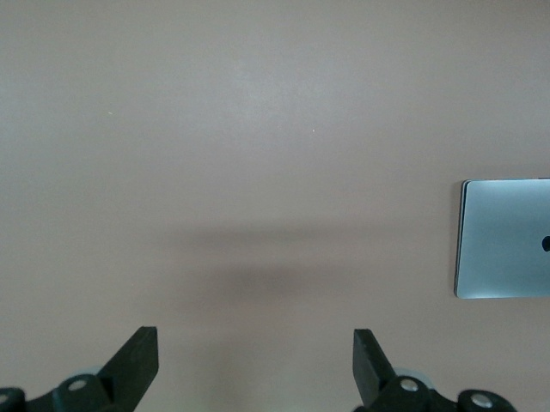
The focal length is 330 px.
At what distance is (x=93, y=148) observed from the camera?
0.54 m

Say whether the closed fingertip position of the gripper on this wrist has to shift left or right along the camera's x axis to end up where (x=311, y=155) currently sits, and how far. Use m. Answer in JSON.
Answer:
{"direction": "right", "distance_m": 0.066}

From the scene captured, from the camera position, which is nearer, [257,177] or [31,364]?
[257,177]

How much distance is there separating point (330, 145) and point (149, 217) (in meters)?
0.33

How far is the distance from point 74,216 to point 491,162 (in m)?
0.71

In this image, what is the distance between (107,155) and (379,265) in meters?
0.49

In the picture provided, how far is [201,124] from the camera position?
0.54 m

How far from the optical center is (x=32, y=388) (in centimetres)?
61.0

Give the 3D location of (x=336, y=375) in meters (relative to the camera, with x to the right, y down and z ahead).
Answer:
(0.109, 0.306, 0.611)

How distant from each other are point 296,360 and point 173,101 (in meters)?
0.50

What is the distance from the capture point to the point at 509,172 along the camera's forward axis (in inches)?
21.84

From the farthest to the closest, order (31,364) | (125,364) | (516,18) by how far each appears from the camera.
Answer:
1. (31,364)
2. (516,18)
3. (125,364)

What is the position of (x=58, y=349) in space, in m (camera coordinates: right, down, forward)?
(-0.398, 0.254, 0.598)

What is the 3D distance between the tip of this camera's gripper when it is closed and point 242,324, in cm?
45.5

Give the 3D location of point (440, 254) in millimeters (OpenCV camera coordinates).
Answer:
(283, 78, 576)

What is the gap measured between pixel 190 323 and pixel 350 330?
0.29 meters

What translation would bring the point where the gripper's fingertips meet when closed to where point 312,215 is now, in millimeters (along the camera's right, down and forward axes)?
(69, -52, 399)

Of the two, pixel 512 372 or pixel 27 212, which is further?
pixel 512 372

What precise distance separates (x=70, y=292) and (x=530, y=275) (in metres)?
0.81

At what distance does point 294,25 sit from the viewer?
51.4 centimetres

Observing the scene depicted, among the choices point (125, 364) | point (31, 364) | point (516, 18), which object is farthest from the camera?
point (31, 364)

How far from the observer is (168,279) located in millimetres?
578

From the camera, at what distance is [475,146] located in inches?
21.54

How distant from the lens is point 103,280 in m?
0.58

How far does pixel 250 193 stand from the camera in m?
0.56

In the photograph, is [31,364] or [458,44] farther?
[31,364]

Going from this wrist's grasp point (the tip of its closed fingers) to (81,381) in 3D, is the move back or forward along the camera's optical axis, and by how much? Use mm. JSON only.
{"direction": "back", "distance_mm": 61}
